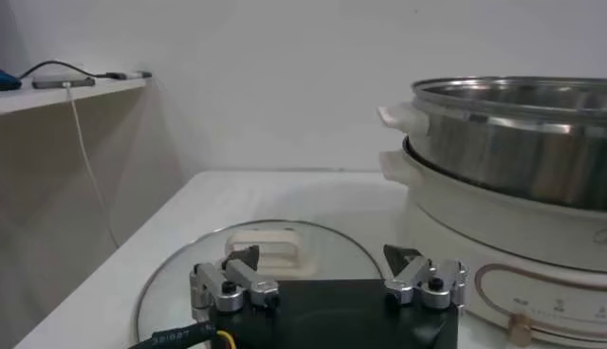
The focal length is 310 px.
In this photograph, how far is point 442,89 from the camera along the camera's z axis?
0.428 metres

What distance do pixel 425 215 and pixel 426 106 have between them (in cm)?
12.0

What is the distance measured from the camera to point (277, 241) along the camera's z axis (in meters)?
0.344

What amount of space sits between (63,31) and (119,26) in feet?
0.423

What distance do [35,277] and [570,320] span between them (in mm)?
1219

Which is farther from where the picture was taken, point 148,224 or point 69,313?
point 148,224

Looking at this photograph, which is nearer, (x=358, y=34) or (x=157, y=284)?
(x=157, y=284)

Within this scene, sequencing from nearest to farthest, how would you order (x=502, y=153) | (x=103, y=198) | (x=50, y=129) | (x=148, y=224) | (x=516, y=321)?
1. (x=502, y=153)
2. (x=516, y=321)
3. (x=148, y=224)
4. (x=50, y=129)
5. (x=103, y=198)

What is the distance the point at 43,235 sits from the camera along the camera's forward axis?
0.843 metres

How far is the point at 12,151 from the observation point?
29.52 inches

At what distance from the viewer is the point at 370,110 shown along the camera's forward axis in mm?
657

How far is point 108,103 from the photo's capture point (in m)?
0.695

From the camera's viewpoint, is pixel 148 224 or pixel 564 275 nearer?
pixel 564 275

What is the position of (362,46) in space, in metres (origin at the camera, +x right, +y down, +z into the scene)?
(0.111, -0.257, 0.612)

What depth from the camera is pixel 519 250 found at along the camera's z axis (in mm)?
274

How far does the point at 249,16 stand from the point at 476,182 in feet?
1.736

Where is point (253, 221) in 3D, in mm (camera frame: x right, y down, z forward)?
(-86, 72, 508)

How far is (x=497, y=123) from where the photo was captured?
250mm

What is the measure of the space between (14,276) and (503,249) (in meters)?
1.234

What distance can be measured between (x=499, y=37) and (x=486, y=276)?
1.638 feet

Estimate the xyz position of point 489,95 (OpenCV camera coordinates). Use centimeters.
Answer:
(25.9, -11.6, 43.6)

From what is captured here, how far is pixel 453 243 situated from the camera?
316mm

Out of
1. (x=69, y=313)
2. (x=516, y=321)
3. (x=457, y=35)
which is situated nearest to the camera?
(x=516, y=321)
